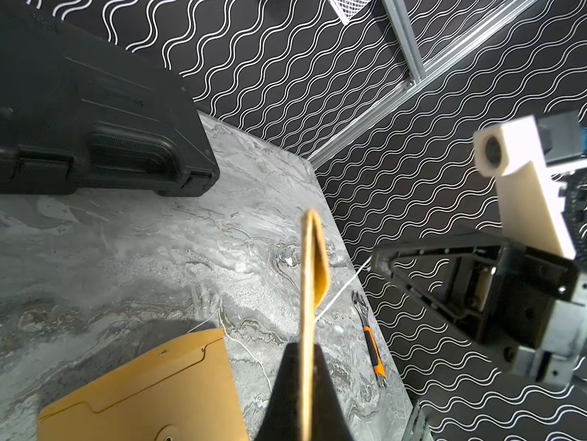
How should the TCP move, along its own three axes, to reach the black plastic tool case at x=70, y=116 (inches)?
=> Left 8.6 inches / up 2.3 inches / forward 7.3 inches
